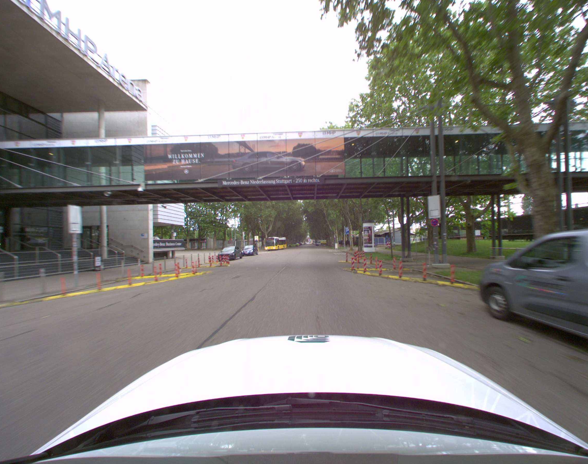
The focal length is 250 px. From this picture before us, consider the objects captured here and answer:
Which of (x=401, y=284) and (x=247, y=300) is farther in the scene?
(x=401, y=284)

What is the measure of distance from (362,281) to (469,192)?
14.5 metres

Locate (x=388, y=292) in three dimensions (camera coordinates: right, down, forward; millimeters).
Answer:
(2879, 1806, 7408)

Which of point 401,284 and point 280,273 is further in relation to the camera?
point 280,273

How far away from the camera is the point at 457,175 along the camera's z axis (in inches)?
537

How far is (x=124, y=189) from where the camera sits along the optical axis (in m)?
14.9

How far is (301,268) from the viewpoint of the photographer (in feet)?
48.7

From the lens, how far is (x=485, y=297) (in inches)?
205

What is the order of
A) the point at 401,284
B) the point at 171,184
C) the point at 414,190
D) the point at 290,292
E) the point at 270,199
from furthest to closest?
the point at 270,199 → the point at 414,190 → the point at 171,184 → the point at 401,284 → the point at 290,292

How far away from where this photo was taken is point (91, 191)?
1525cm

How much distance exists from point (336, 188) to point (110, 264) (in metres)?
19.1

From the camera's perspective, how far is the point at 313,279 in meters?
10.2

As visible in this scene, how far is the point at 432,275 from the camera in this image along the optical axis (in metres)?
11.2

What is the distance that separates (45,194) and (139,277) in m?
8.51

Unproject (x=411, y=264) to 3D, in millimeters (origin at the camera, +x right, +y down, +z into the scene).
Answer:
(7701, 2133, 15978)

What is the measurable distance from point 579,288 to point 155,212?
30988 mm

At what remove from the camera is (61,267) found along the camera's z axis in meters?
17.2

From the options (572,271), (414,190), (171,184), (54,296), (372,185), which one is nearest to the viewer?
(572,271)

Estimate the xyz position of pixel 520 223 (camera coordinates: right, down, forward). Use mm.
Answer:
(36964, -1393, 39358)

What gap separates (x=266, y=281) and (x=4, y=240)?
23.7 metres

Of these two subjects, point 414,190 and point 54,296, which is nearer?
point 54,296

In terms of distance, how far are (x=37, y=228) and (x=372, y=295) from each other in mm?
32357

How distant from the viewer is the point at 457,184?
14.7m
